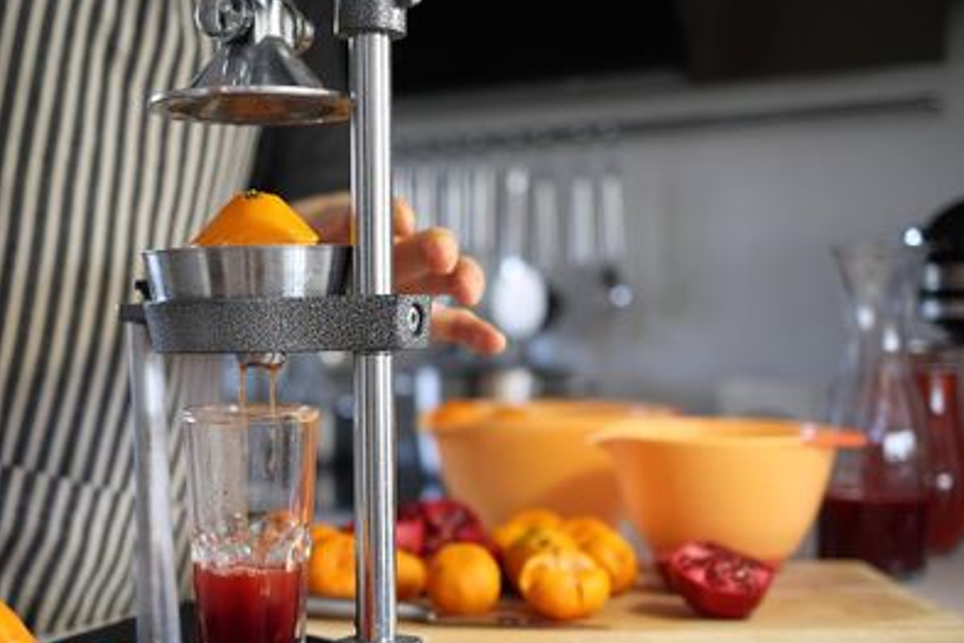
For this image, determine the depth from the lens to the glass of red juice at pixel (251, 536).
The depth is 50.0 inches.

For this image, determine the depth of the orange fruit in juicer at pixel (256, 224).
The depth is 48.4 inches.

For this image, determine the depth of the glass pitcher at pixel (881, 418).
The depth is 70.5 inches.

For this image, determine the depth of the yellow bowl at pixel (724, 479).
The depth is 64.1 inches.

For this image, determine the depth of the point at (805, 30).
The depth is 105.7 inches.

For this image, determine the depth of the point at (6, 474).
The depth is 64.9 inches.

